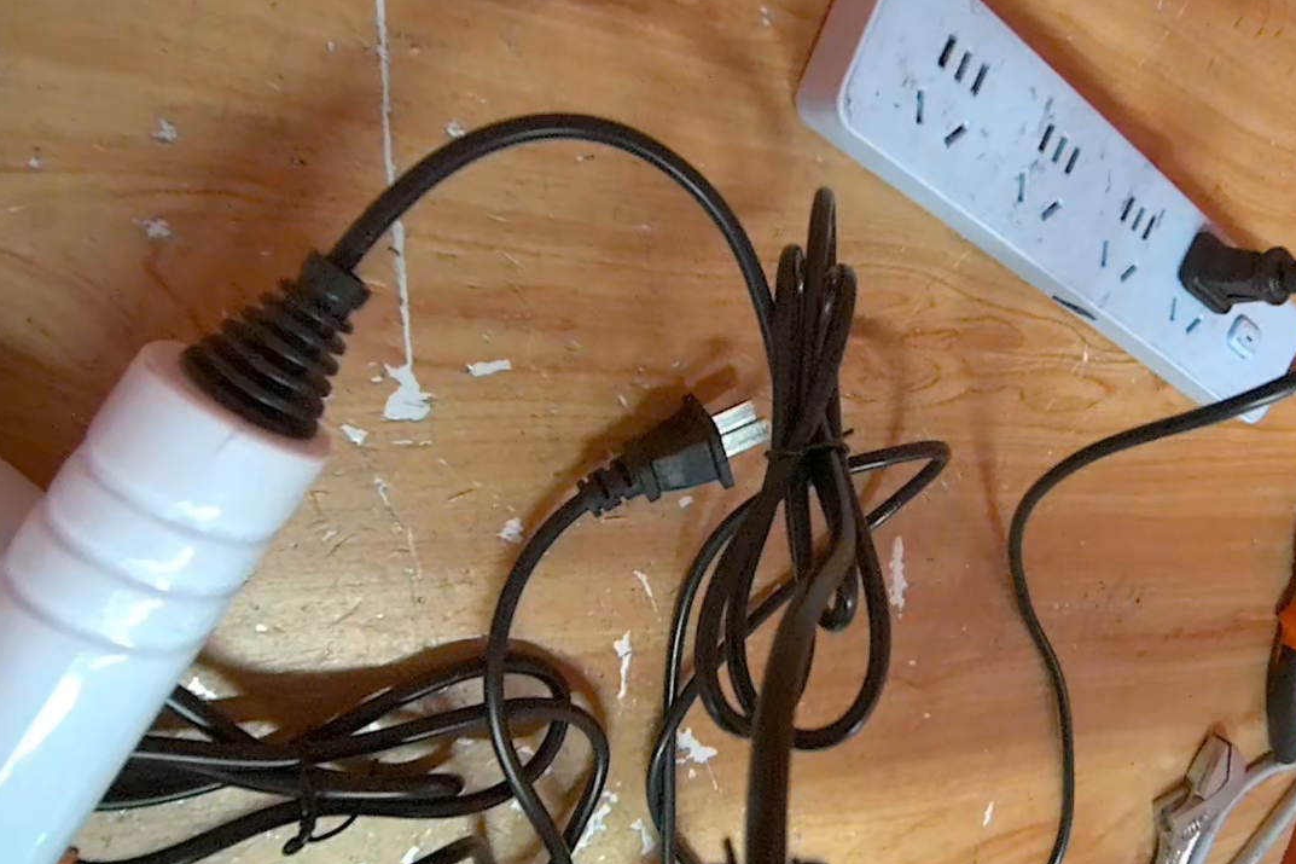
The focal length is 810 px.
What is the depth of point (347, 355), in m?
0.19
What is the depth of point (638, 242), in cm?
21.3
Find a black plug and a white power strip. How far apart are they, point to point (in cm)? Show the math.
Black plug: pixel (1226, 277), depth: about 26.4 cm
White power strip: pixel (929, 91), depth: about 21.0 cm
Offset across the image: about 11.3 cm
Depth offset = 26.4 - 21.0 = 5.4 cm
Distance = sqrt(offset across the image^2 + depth offset^2) = sqrt(11.3^2 + 5.4^2) = 12.5 cm
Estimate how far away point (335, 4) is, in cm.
16.9
